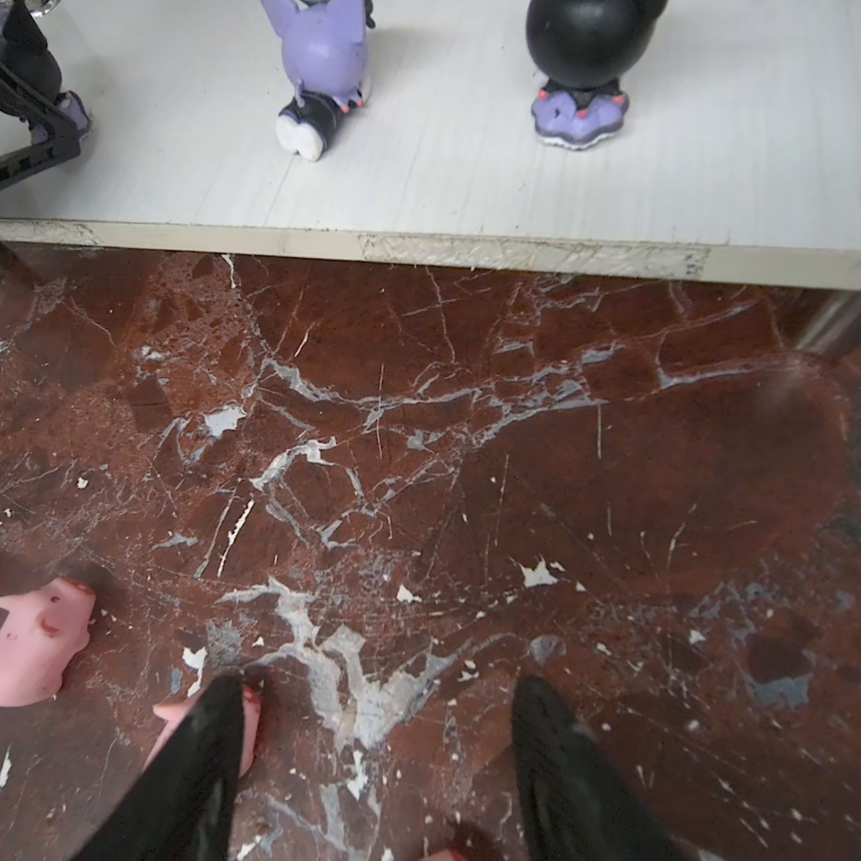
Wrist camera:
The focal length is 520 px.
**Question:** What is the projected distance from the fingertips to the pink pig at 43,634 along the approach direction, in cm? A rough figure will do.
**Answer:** 8

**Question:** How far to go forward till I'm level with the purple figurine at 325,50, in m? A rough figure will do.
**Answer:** 0.17

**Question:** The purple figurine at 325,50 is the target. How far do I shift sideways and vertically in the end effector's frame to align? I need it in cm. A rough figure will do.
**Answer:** left 2 and up 11

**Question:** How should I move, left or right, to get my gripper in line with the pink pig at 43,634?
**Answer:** left

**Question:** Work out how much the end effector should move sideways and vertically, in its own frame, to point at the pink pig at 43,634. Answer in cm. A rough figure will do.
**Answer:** left 13 and down 8

